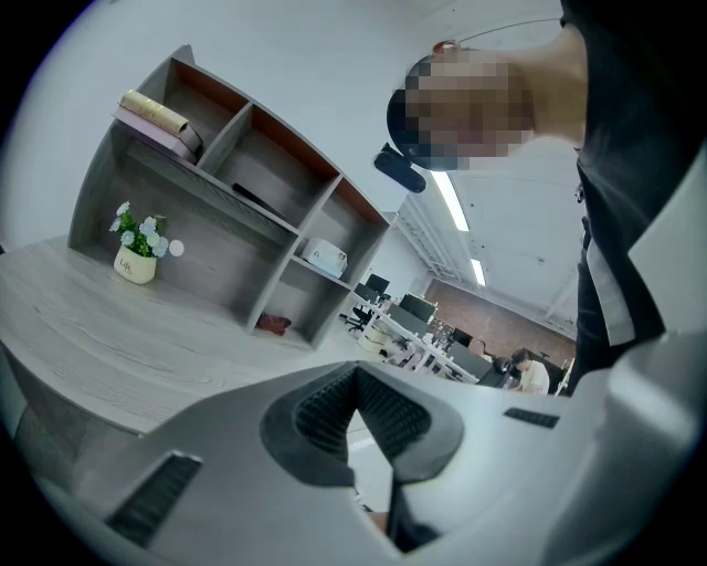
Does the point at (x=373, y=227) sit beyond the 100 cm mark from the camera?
nope

